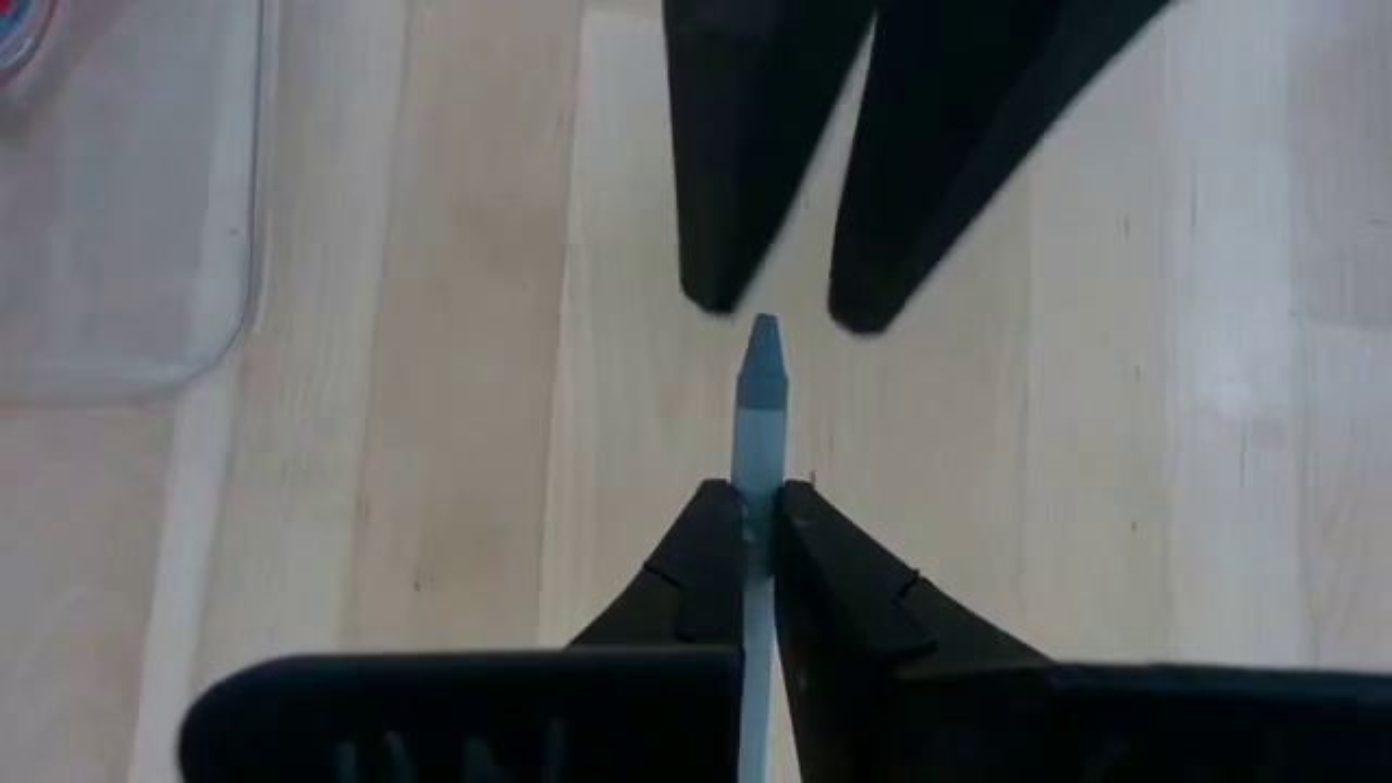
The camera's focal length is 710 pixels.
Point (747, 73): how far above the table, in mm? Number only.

123

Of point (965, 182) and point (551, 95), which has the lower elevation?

point (551, 95)

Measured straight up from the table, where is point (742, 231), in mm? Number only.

111

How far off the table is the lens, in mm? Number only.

195

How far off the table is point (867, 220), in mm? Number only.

94

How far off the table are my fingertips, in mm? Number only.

86

